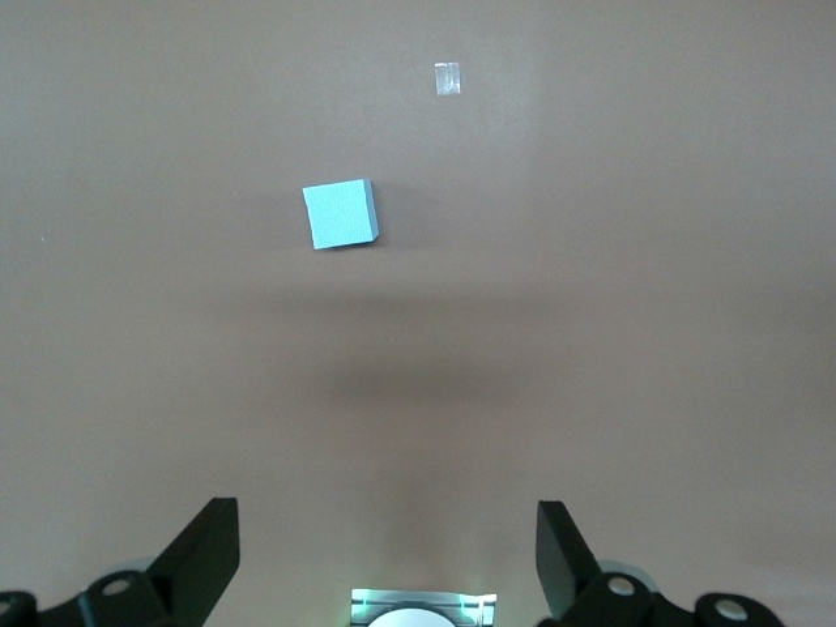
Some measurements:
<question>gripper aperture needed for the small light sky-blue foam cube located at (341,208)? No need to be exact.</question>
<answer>Around 6 centimetres across.</answer>
